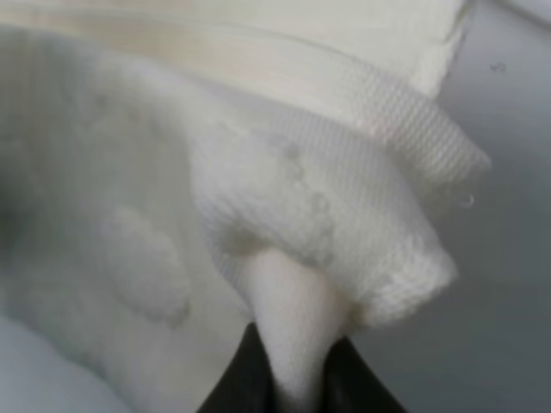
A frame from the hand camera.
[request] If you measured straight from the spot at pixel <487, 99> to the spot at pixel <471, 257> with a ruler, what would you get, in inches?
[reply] 2.2 inches
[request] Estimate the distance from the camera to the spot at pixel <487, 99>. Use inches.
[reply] 7.2 inches
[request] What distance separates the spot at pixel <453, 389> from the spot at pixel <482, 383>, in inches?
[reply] 0.4 inches
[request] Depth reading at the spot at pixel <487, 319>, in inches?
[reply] 7.6 inches
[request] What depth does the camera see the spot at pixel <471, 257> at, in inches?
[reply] 7.5 inches
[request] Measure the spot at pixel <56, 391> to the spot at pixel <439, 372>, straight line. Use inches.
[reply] 6.2 inches
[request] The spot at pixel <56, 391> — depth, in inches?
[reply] 8.8 inches
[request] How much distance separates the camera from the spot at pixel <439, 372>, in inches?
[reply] 7.8 inches
